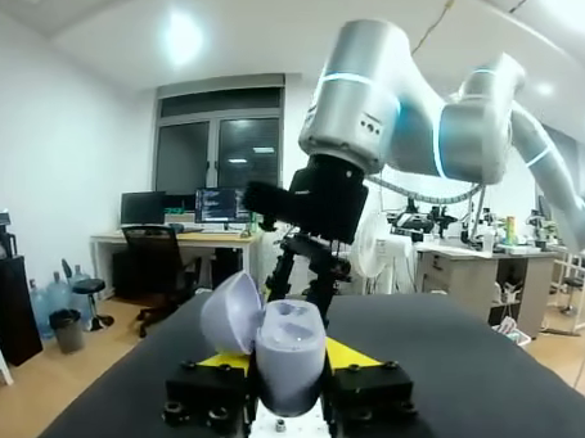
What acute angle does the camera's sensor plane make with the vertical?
~3 deg
